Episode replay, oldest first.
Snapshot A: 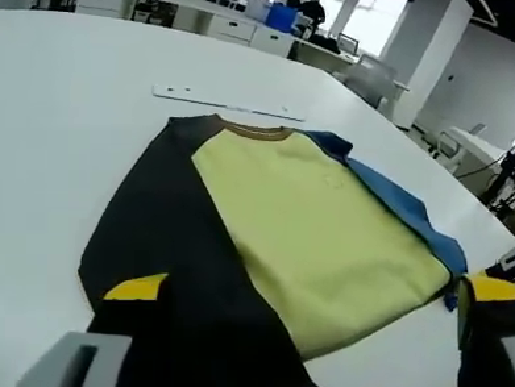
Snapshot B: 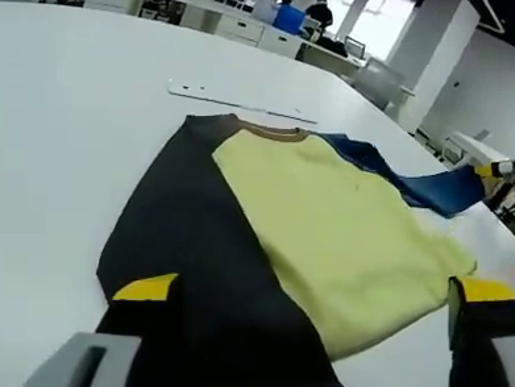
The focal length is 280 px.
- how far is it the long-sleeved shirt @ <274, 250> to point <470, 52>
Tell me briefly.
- Around 558.6 centimetres, point to point.
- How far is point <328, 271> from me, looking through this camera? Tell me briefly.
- Roughly 20.3 centimetres.
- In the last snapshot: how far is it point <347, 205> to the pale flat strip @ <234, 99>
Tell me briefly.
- approx 27.0 centimetres
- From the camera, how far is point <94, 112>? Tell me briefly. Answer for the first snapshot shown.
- Roughly 30.3 centimetres.
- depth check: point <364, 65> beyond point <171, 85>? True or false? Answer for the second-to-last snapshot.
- true
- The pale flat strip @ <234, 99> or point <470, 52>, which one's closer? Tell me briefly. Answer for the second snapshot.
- The pale flat strip @ <234, 99> is closer to the camera.
